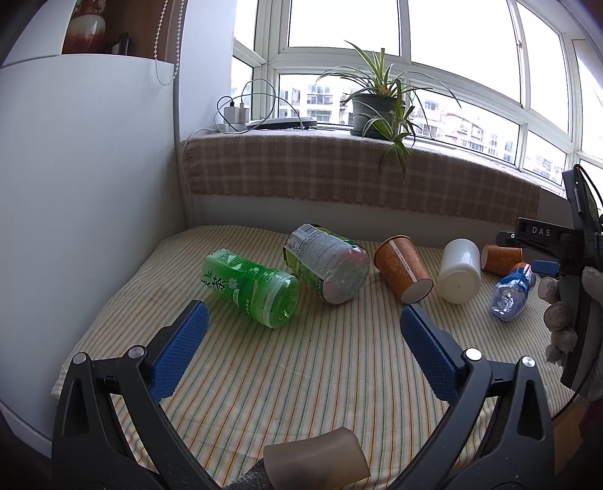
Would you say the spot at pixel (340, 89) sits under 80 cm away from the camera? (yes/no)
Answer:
no
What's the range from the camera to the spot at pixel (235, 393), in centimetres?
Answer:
18 cm
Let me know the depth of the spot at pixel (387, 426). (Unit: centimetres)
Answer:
15 cm
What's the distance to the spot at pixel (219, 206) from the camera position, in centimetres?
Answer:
51 cm
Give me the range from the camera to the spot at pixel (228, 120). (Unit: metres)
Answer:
0.60 m
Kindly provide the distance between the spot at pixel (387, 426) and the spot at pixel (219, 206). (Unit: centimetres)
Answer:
51 cm
